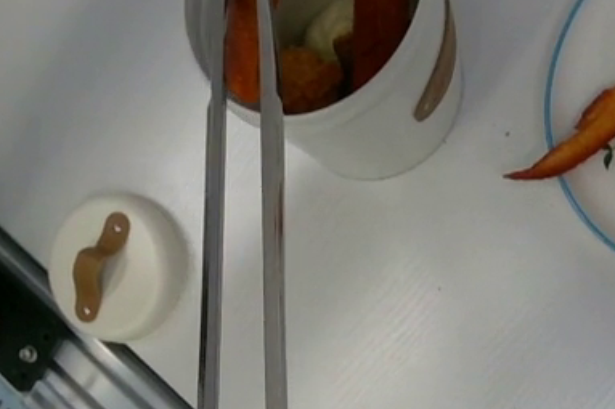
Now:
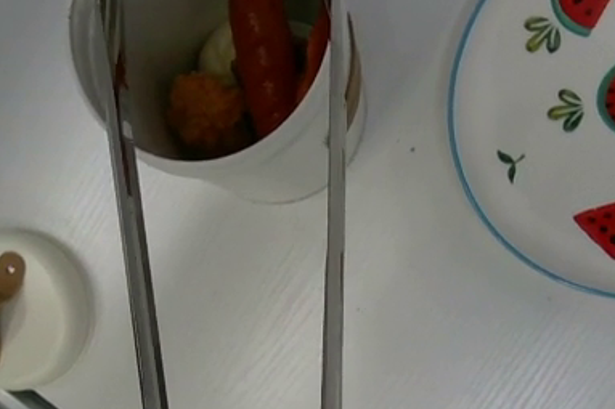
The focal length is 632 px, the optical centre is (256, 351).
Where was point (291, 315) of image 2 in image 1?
[372, 289]
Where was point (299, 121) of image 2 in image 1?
[387, 82]
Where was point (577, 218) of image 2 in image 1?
out of view
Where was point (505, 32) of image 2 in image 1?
[613, 17]
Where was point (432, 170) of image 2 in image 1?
[525, 154]
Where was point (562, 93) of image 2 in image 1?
out of view
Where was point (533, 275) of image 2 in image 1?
out of view
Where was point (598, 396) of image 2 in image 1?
out of view
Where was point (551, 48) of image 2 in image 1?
out of view
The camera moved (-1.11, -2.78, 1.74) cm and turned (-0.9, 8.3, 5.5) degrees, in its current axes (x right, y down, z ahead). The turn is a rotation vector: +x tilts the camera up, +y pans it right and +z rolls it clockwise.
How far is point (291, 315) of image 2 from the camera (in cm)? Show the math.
In image 1: (372, 289)
Lens distortion: small
Without the rotation = (372, 289) rotated by (0.9, -8.3, -5.5) degrees = (273, 274)
Disparity in y = 274 - 315 = -41 px
Pixels from centre = 274 - 351 = -77 px
Depth = (focal length · move down - pixels from centre · move ahead) / disparity = (632 · (-2.78) - (-77) · 1.74) / (-41) = (-1756.96 - (-133.98)) / (-41) = -1622.98 / (-41) = 39.6 cm
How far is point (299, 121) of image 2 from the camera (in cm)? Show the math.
In image 1: (387, 82)
Lens distortion: small
Without the rotation = (387, 82) rotated by (0.9, -8.3, -5.5) degrees = (268, 68)
Disparity in y = 68 - 121 = -53 px
Pixels from centre = 68 - 351 = -283 px
Depth = (focal length · move down - pixels from centre · move ahead) / disparity = (632 · (-2.78) - (-283) · 1.74) / (-53) = (-1756.96 - (-492.42)) / (-53) = -1264.54 / (-53) = 23.9 cm
